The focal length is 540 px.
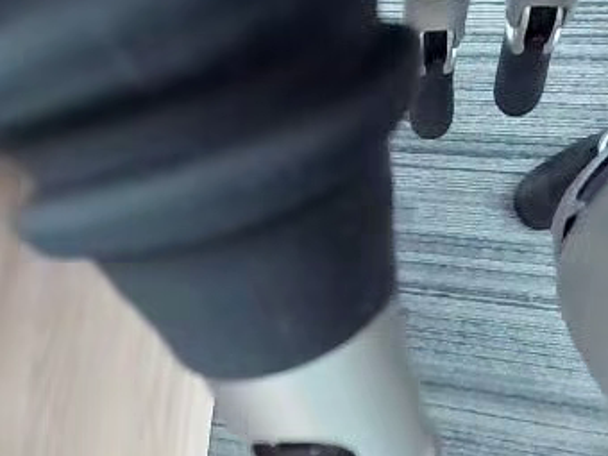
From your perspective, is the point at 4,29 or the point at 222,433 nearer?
the point at 4,29

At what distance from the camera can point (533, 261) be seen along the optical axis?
1.748 feet

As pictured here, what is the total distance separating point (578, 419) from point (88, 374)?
0.513m

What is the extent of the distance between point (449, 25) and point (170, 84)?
13.8 cm

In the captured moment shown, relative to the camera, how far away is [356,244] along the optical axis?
64 mm

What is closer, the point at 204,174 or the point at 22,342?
the point at 204,174

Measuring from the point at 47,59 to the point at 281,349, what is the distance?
0.122ft

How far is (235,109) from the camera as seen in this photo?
49 mm

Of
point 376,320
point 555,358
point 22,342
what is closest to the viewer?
point 376,320

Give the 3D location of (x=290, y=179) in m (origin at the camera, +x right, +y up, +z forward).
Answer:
(-0.001, 0.005, 0.054)

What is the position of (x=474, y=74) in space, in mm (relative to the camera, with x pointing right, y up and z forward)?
(181, 162, 564)

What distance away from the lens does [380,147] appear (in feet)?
0.204

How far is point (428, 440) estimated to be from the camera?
80 millimetres

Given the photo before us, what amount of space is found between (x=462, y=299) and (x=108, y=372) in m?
0.385

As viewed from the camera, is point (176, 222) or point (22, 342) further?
point (22, 342)

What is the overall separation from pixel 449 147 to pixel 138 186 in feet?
1.800

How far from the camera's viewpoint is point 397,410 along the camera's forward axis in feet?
0.242

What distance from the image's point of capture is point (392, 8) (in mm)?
595

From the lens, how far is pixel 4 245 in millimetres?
636

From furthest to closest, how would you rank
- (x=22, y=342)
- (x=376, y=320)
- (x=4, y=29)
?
(x=22, y=342), (x=376, y=320), (x=4, y=29)

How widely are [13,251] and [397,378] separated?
0.652 metres

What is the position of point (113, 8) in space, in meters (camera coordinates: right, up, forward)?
(-0.015, 0.017, 0.045)

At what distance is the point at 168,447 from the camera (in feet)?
1.874
